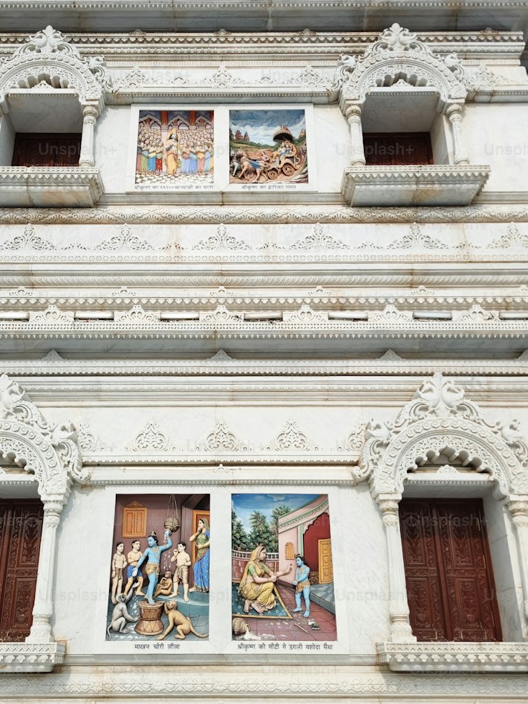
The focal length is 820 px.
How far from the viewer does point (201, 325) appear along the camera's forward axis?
32.7 feet

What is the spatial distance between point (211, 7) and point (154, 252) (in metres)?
4.28

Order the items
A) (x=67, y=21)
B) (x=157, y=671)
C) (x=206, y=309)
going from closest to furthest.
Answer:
1. (x=157, y=671)
2. (x=206, y=309)
3. (x=67, y=21)

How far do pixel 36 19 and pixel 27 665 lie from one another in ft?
30.8

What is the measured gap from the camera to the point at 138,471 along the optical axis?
9.40 metres

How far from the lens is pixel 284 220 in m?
11.3

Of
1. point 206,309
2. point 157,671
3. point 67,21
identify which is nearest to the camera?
point 157,671

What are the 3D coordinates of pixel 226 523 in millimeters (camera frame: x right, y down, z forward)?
(-418, 1921, 9189)

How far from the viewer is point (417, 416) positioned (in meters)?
9.63

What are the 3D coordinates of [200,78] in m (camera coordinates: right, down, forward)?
(-0.97, -4.18, 12.28)

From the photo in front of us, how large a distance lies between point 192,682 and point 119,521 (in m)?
1.88

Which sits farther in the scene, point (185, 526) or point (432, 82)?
point (432, 82)

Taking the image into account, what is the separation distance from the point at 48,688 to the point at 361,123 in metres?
8.60

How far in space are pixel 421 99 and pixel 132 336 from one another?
5668mm

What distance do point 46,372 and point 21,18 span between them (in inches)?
239

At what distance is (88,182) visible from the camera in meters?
10.9

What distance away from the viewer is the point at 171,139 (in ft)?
38.8

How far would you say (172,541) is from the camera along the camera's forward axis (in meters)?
9.17

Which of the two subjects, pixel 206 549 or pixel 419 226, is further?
pixel 419 226

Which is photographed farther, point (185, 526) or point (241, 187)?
point (241, 187)

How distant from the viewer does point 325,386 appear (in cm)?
997

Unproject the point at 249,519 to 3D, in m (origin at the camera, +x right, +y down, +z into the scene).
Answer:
(-0.16, 1.89, 9.28)

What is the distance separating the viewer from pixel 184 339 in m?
10.00
